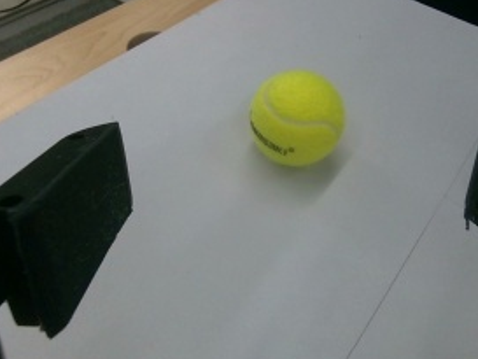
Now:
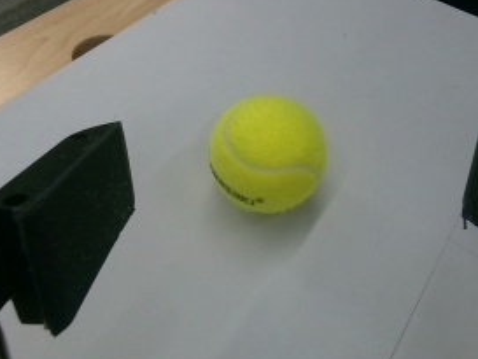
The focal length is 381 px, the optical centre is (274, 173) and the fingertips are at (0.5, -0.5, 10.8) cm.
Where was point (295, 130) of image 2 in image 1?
[321, 94]
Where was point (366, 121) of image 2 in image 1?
[378, 104]
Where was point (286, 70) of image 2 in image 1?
[309, 62]
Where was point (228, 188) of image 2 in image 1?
[265, 140]
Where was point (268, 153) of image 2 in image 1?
[300, 109]
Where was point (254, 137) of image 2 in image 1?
[289, 97]
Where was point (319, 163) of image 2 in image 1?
[339, 123]
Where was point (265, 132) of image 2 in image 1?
[298, 94]
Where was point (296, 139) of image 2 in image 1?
[322, 101]
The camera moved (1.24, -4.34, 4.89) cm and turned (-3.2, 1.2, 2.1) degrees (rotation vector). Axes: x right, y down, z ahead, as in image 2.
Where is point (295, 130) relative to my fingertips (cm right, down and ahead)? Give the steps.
In image 1: (321, 94)
Lens distortion: small
Corrected for the turn = (321, 94) rotated by (3.2, -1.2, -2.1) degrees = (310, 70)
Disparity in y = 70 − 130 = -60 px
Pixels from centre = 70 − 173 = -103 px
Depth = (focal length × move down − pixels from centre × move ahead) ÷ disparity = (381 × (-4.34) − (-103) × 4.89) ÷ (-60) = (-1653.54 − (-503.67)) ÷ (-60) = -1149.87 ÷ (-60) = 19.2 cm
Right of the camera = (x − centre x) × depth ÷ focal length = (295 − 274) × 19.2 ÷ 381 = 1.1 cm
Down from the camera = (y − centre y) × depth ÷ focal length = (130 − 173) × 19.2 ÷ 381 = -2.2 cm
Offset = (right, down, depth) − fingertips = (1.1, -2.2, 19.2) − (0.5, -0.5, 10.8) = (0.6, -1.7, 8.4) cm
Between the fingers? no
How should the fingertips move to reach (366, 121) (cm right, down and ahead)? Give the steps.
In image 1: (378, 104)
Lens distortion: small
Corrected for the turn = (378, 104) rotated by (3.2, -1.2, -2.1) degrees = (368, 79)
Disparity in y = 79 − 121 = -42 px
Pixels from centre = 79 − 173 = -94 px
Depth = (focal length × move down − pixels from centre × move ahead) ÷ disparity = (381 × (-4.34) − (-94) × 4.89) ÷ (-42) = (-1653.54 − (-459.66)) ÷ (-42) = -1193.88 ÷ (-42) = 28.4 cm
Right of the camera = (x − centre x) × depth ÷ focal length = (366 − 274) × 28.4 ÷ 381 = 6.9 cm
Down from the camera = (y − centre y) × depth ÷ focal length = (121 − 173) × 28.4 ÷ 381 = -3.9 cm
Offset = (right, down, depth) − fingertips = (6.9, -3.9, 28.4) − (0.5, -0.5, 10.8) = (6.4, -3.4, 17.6) cm
Between the fingers? no
